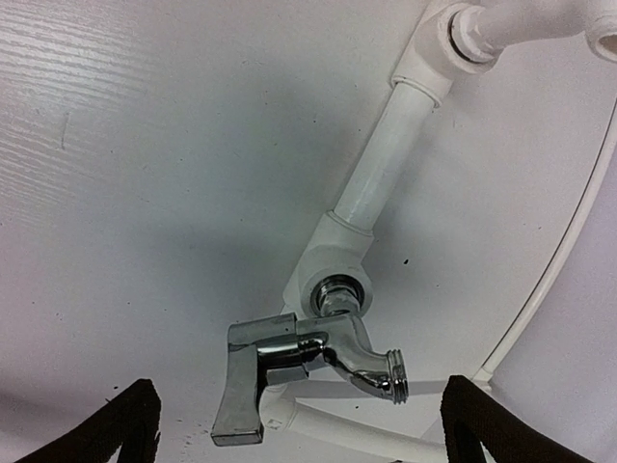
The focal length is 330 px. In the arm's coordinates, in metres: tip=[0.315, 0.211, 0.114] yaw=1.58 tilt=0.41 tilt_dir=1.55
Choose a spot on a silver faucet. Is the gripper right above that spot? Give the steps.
Silver faucet: pixel (294, 349)
Going straight down, the gripper lands at: (224, 236)
Offset right in the image ≈ 0.007 m
Offset up in the image ≈ -0.008 m
Image right, in the arm's axes = (cos(yaw), sin(yaw)) = (cos(1.58), sin(1.58)) = (-0.009, 1.000)
Image up, in the arm's axes = (-sin(yaw), cos(yaw)) = (-1.000, -0.009)
Move = offset right × image right + offset up × image up = 0.007 × (-0.009, 1.000) + (-0.008) × (-1.000, -0.009) = (0.008, 0.007) m
Goal = tip + move = (0.315, 0.211) + (0.008, 0.007) = (0.323, 0.218) m
Distance to move = √(0.008² + 0.007²) = 0.011 m
Lined up (within 0.02 m)? 0.011 < 0.02, so yes
